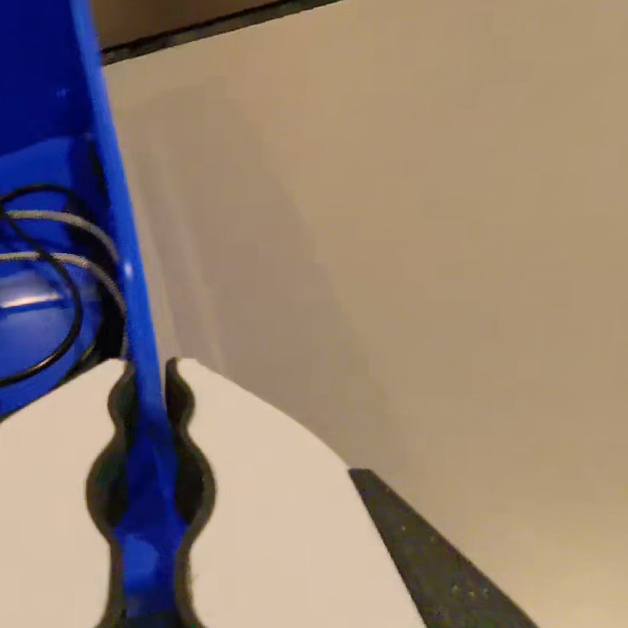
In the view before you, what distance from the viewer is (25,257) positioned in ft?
0.876

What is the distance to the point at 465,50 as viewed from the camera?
0.361m

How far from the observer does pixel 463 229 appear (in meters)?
0.283

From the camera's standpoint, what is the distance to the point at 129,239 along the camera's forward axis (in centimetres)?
14.7

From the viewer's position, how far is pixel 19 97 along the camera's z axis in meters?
0.320

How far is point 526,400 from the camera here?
0.230 metres

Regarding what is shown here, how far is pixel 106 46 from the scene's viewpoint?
16.15 inches

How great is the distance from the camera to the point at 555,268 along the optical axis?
0.266 metres
